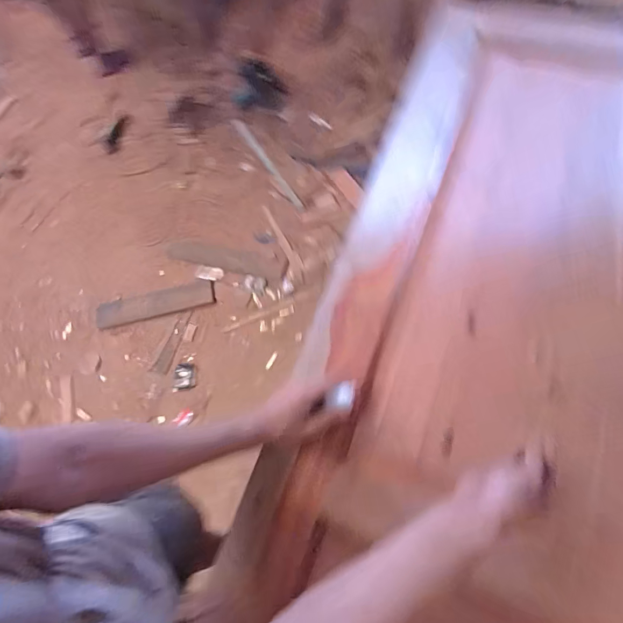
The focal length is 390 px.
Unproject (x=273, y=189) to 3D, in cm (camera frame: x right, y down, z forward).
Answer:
(-19.2, -61.2, 193.4)

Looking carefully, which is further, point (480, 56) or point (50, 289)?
point (50, 289)

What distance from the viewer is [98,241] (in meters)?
2.07

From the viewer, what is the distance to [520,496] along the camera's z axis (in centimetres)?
38.5

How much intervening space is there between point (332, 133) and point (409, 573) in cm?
196.8

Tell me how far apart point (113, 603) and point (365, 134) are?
183.6 centimetres

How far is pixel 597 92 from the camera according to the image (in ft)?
2.40

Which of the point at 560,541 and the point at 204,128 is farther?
the point at 204,128

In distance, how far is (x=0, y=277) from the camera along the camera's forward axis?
196.3 centimetres

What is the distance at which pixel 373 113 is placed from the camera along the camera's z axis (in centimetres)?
179.8

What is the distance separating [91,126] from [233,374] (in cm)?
180.6

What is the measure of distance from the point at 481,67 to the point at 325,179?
108.8cm

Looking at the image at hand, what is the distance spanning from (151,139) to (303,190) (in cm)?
95.2

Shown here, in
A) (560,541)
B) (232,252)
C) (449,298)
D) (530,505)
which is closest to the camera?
(530,505)

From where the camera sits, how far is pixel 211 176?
203.3 centimetres

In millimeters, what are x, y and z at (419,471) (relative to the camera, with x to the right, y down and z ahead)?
(142, 209, 507)

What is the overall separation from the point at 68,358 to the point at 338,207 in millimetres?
1379

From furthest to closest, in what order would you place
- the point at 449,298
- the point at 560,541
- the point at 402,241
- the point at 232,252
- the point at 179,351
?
1. the point at 232,252
2. the point at 179,351
3. the point at 449,298
4. the point at 402,241
5. the point at 560,541

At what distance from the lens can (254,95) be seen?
7.150ft

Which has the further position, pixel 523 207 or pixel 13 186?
pixel 13 186

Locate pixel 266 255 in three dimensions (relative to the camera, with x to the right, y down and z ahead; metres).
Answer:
(-0.206, -0.258, 1.778)

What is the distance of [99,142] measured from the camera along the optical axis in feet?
7.43

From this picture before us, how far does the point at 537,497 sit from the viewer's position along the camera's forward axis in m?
0.38
